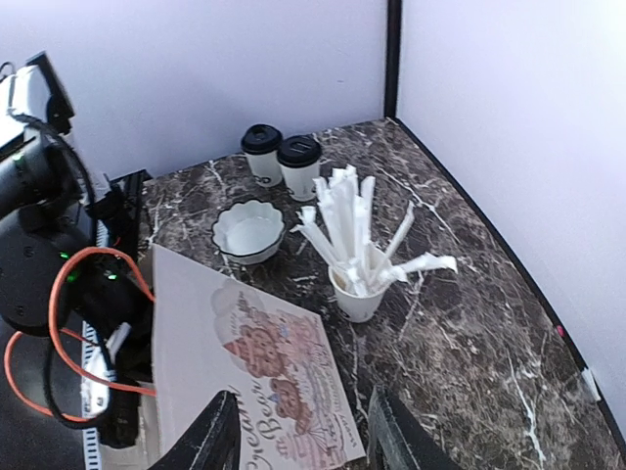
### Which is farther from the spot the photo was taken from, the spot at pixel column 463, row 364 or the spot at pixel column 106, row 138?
The spot at pixel column 106, row 138.

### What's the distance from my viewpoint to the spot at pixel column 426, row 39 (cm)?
65.2 cm.

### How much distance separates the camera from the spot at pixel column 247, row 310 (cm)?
33.1 cm.

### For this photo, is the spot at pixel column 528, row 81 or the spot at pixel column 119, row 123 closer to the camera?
The spot at pixel column 528, row 81.

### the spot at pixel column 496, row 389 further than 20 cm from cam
Yes.

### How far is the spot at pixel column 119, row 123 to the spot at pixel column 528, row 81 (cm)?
88.6 cm.

